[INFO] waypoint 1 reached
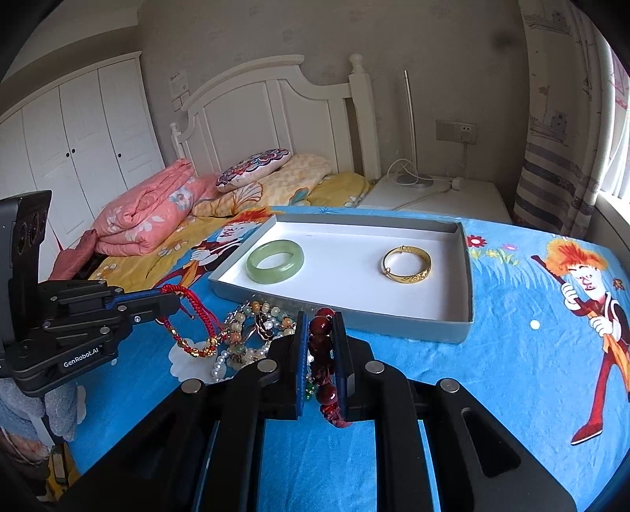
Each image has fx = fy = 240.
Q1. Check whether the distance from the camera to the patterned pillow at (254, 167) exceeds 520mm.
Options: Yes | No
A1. Yes

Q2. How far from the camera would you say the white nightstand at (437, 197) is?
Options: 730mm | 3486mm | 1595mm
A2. 730mm

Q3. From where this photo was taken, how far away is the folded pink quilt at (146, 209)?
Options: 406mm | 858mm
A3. 858mm

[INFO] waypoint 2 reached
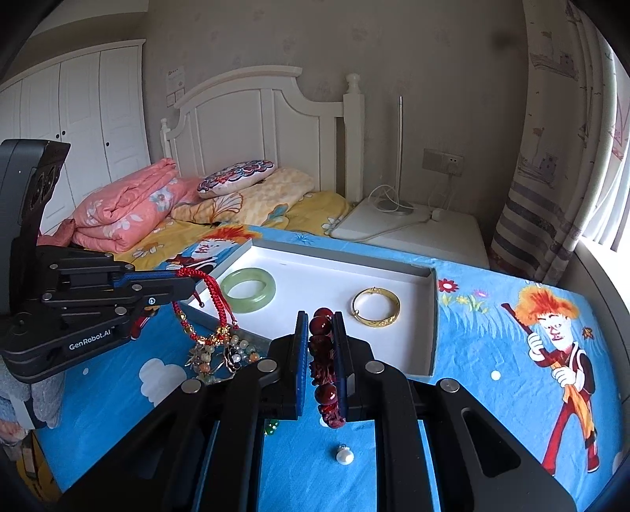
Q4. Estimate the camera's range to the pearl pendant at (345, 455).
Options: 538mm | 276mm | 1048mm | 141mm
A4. 141mm

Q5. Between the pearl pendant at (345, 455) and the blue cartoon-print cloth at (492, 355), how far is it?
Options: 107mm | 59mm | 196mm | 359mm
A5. 196mm

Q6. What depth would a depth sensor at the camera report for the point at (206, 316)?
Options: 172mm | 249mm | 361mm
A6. 249mm

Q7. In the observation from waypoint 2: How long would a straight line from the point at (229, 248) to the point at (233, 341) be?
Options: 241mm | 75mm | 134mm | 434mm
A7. 241mm

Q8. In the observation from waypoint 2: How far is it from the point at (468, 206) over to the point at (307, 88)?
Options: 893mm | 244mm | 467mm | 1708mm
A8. 893mm

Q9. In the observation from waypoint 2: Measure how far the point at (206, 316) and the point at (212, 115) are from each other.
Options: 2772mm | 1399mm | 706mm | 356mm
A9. 1399mm

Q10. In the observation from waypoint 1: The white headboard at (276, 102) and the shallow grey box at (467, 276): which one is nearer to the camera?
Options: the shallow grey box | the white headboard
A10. the shallow grey box

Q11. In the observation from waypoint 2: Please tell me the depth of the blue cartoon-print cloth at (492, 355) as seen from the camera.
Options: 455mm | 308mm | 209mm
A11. 209mm

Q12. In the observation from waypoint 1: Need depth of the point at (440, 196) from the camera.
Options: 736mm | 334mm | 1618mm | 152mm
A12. 736mm

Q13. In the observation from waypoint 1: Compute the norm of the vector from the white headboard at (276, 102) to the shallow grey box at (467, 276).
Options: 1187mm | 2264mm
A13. 1187mm

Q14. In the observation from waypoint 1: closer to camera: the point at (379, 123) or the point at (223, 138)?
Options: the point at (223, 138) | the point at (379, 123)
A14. the point at (379, 123)

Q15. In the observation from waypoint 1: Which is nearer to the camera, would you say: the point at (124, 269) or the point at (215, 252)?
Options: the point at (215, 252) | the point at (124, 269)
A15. the point at (215, 252)

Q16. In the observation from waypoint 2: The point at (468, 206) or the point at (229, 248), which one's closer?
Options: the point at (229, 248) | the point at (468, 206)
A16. the point at (229, 248)

